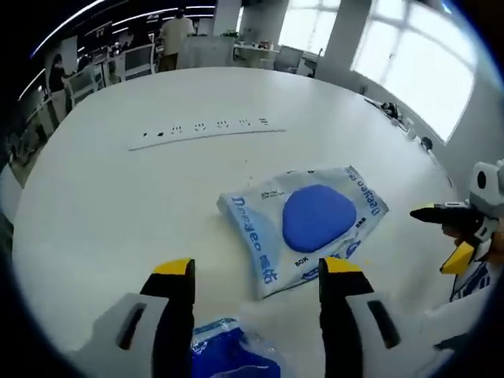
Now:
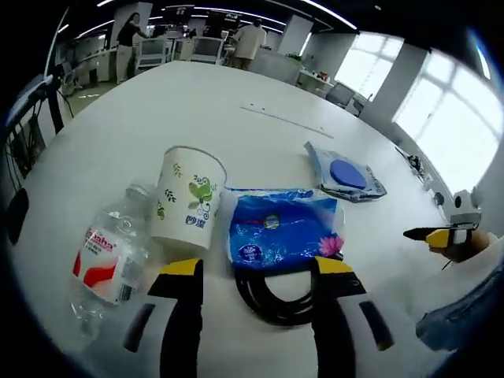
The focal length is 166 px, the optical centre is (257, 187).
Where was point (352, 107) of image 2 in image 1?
[304, 67]
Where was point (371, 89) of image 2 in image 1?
[319, 43]
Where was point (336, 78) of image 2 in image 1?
[280, 43]
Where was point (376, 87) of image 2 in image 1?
[324, 41]
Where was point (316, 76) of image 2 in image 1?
[257, 47]
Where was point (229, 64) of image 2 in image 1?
[160, 67]
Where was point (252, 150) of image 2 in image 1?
[136, 256]
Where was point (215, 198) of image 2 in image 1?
out of view
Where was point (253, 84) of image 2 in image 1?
[164, 89]
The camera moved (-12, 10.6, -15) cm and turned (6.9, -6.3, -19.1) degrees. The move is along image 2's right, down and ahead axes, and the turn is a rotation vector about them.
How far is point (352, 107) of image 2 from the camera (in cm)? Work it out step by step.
Match in image 1: (304, 67)
Lens distortion: too large to triangulate
Depth by eye ~ 244.5 cm
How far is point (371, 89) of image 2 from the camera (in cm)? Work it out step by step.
Match in image 1: (319, 43)
Lens distortion: too large to triangulate
Depth by eye ~ 233.7 cm
